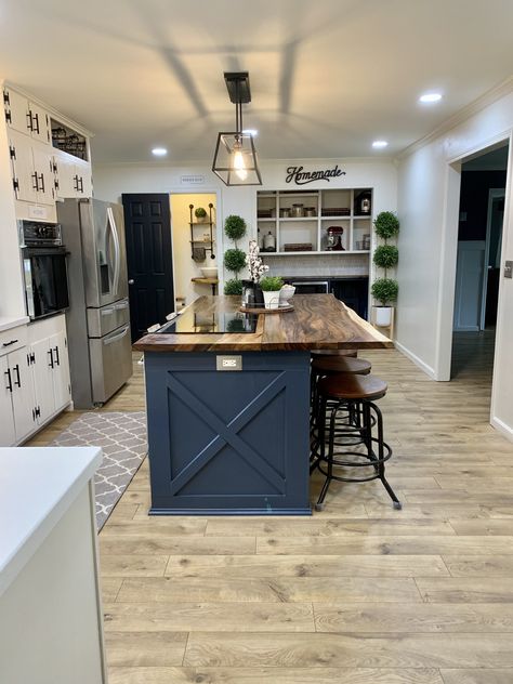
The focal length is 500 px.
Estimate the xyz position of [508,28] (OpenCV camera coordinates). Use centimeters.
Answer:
(142, -177, 279)

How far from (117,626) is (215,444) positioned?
946mm

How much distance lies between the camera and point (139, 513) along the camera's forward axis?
8.89ft

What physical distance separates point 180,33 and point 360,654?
10.2 feet

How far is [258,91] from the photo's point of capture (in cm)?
378

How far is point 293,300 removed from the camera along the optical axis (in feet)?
14.9

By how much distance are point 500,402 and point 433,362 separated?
1596mm

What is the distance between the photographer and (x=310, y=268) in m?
7.70

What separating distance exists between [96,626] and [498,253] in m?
8.58

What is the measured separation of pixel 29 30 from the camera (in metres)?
2.70

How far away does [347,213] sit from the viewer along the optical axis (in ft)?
24.8

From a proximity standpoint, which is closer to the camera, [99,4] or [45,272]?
[99,4]

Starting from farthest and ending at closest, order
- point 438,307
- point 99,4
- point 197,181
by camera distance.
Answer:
point 197,181 → point 438,307 → point 99,4

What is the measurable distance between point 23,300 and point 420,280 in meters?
4.34

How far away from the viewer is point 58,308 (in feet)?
13.6

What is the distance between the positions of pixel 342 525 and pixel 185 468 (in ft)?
2.86

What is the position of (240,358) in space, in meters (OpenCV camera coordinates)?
(-0.08, 0.08, 2.50)

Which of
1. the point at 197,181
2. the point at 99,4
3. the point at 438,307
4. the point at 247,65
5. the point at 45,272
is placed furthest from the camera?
the point at 197,181

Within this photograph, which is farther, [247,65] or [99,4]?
[247,65]

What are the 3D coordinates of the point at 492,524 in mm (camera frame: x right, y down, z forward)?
(1226, 945, 2568)

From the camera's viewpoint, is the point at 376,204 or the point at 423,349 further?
the point at 376,204

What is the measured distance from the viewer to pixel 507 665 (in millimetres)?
1698

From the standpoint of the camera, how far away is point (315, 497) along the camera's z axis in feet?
9.36
